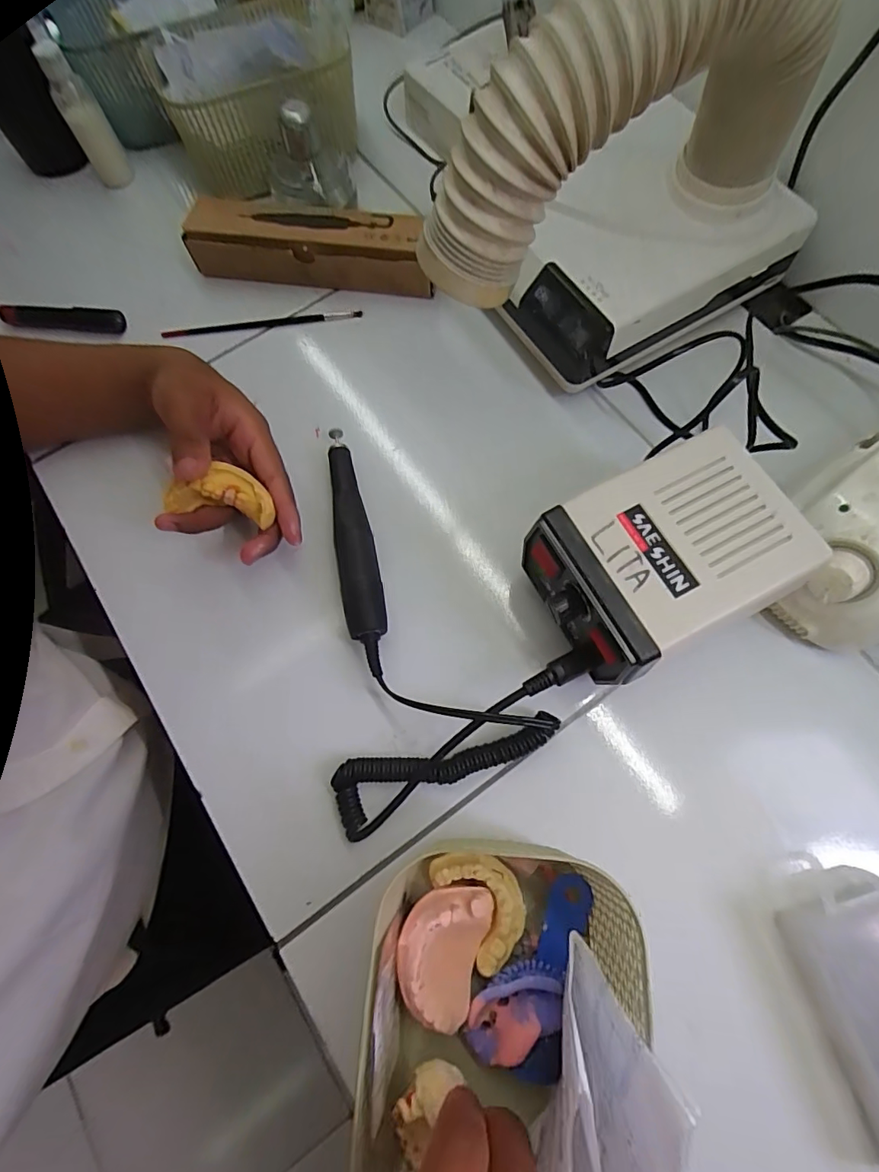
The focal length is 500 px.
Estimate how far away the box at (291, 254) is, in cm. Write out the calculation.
Edge pixels: (181, 236), (416, 257)
Real span ≈ 20.8 cm
Span in pixels = √((416 − 181)² + (257 − 236)²) = 236 px
Distance = focal length × real span / span in pixels = 500 × 20.8 / 236 = 44.1 cm
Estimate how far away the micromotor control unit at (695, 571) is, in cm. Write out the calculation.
Edge pixels: (553, 616), (785, 493)
Real span ≈ 15.5 cm
Span in pixels = √((785 − 553)² + (616 − 493)²) = 263 px
Distance = focal length × real span / span in pixels = 500 × 15.5 / 263 = 29.5 cm
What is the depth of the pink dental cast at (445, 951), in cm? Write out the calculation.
Edge pixels: (464, 885), (427, 1029)
Real span ≈ 7.7 cm
Span in pixels = √((464 − 427)² + (1029 − 885)²) = 149 px
Distance = focal length × real span / span in pixels = 500 × 7.7 / 149 = 25.8 cm
